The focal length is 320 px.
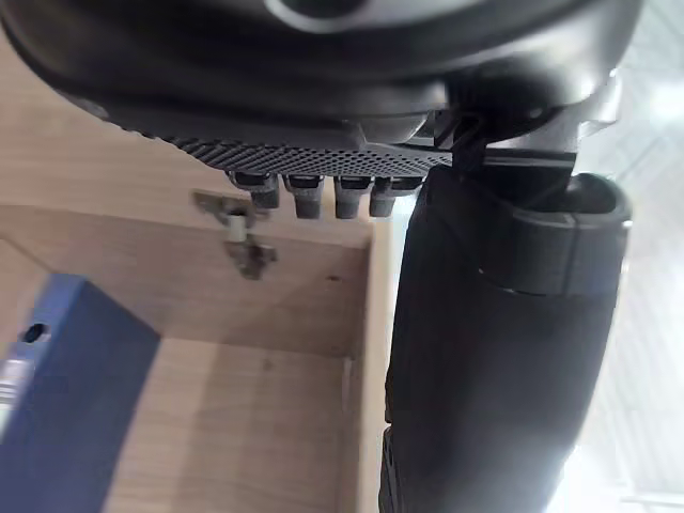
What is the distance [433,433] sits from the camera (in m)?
0.064

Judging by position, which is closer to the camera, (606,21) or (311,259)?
(606,21)

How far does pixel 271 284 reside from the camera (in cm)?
35.0

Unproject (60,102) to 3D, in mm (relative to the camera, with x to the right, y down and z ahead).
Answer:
(-196, -114, 212)

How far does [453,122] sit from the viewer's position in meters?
0.050

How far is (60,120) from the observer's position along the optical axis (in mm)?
220

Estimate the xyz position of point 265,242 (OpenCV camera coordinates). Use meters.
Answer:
(-0.079, -0.028, 0.285)

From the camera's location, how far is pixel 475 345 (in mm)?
51

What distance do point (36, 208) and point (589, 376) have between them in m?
0.399

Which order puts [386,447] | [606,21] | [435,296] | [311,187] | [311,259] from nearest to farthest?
[606,21] < [435,296] < [386,447] < [311,187] < [311,259]

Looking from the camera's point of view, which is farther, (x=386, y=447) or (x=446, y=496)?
(x=386, y=447)

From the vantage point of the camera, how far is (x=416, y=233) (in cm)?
6.6

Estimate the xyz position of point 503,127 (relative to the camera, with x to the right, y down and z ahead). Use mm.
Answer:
(22, -21, 47)

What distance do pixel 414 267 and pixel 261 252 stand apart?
0.256m

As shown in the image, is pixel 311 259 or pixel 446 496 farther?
pixel 311 259

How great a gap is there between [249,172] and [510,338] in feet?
0.311

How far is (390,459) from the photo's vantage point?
0.086m

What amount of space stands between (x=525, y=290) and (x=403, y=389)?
0.039 meters

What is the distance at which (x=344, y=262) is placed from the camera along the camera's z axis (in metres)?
0.296

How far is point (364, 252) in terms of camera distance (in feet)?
0.906

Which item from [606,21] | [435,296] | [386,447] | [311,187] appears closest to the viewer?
[606,21]

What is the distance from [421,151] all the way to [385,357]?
0.152 m
